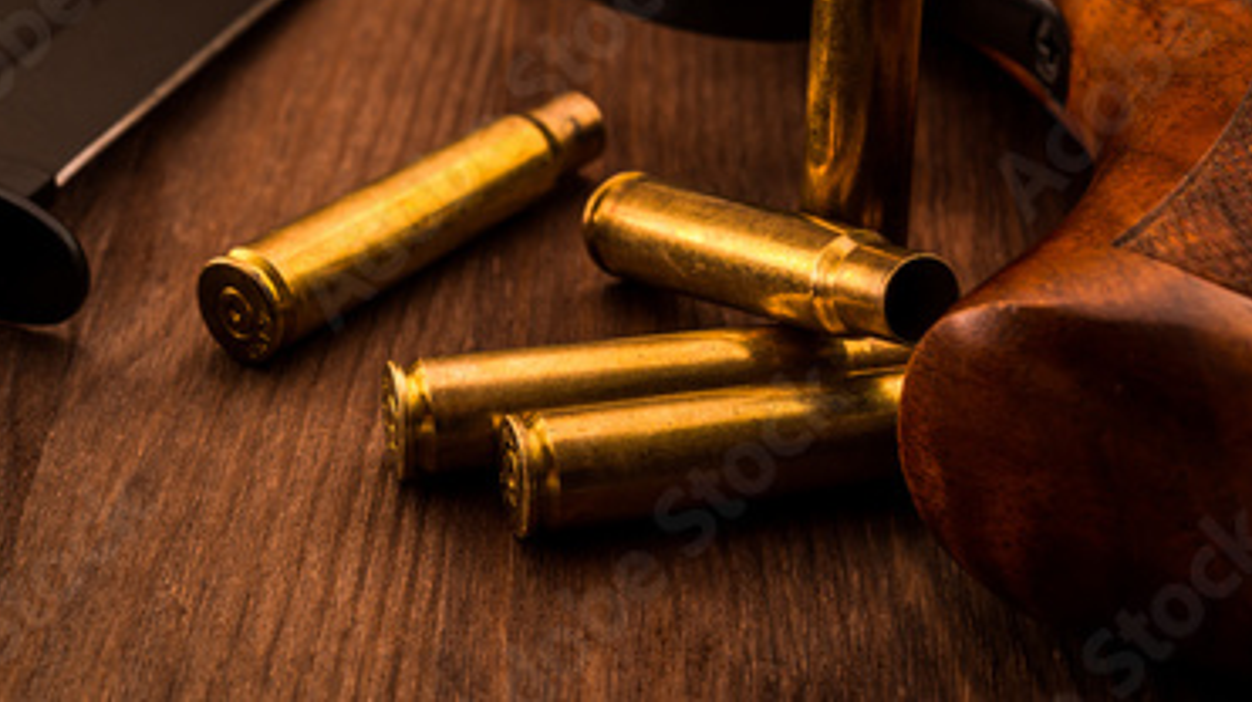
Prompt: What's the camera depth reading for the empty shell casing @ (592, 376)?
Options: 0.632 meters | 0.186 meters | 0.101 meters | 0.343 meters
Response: 0.186 meters

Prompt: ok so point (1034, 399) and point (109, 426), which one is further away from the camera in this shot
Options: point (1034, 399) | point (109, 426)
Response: point (109, 426)

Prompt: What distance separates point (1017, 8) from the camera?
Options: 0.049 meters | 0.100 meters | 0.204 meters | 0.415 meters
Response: 0.204 meters

